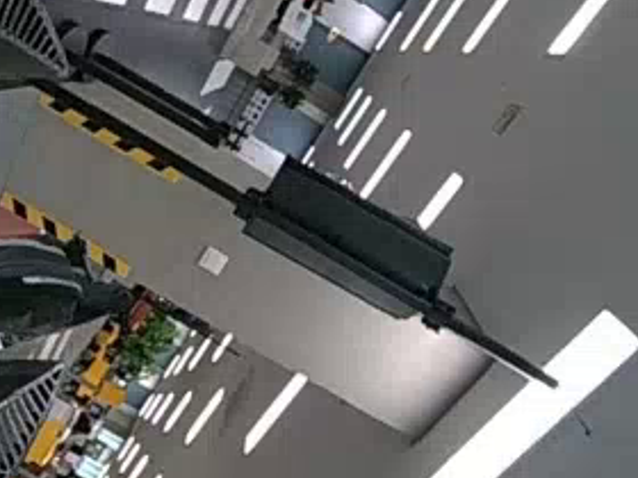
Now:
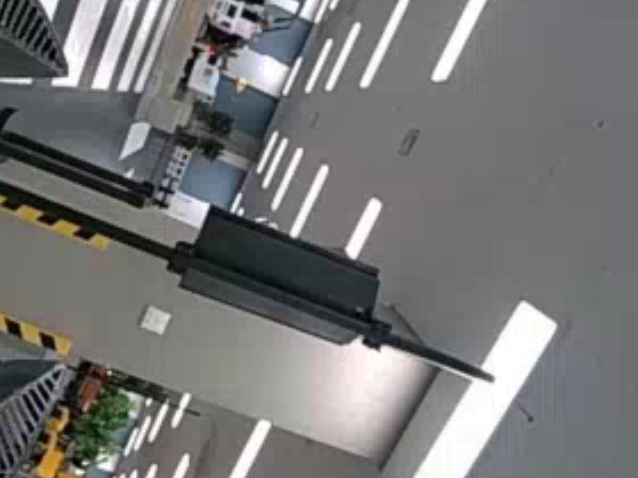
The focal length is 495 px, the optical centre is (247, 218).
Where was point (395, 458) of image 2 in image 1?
[429, 438]
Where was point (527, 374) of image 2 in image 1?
[594, 387]
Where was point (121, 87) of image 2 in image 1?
[212, 21]
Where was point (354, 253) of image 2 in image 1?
[425, 225]
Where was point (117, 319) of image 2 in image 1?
[177, 253]
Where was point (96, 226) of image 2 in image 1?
[170, 159]
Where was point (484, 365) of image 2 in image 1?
[546, 367]
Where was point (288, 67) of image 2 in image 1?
[386, 20]
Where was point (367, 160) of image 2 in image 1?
[456, 131]
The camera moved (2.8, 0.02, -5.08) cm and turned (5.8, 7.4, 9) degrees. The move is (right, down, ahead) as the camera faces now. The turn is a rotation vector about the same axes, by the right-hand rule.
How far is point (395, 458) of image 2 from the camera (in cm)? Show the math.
Match in image 1: (429, 438)
Lens distortion: small
With the camera's turn undone = (429, 438) rotated by (-5.8, -7.4, -9) degrees = (402, 463)
Shift in x = 402 - 395 = 7 px, too small to triangulate
Depth by eye ≈ 270.9 cm
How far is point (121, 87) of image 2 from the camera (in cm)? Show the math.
Match in image 1: (212, 21)
Lens distortion: small
With the camera's turn undone = (212, 21) rotated by (-5.8, -7.4, -9) degrees = (123, 86)
Shift in x = 123 - 121 = 2 px, too small to triangulate
Depth by eye ≈ 479.2 cm
